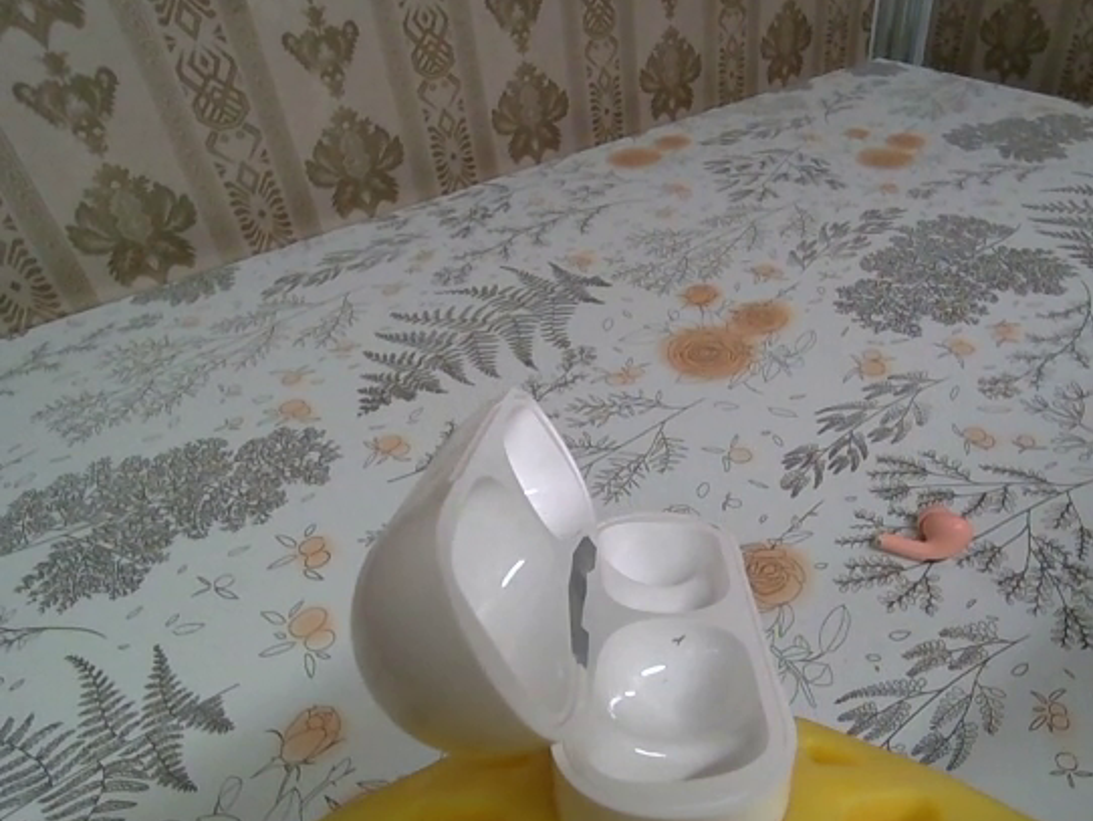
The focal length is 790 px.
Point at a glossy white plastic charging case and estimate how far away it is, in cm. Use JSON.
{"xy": [521, 624], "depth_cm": 6.9}
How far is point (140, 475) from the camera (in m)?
0.33
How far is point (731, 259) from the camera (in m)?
0.45
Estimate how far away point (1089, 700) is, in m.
0.23
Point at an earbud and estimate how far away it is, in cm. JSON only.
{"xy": [948, 533], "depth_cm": 27.1}
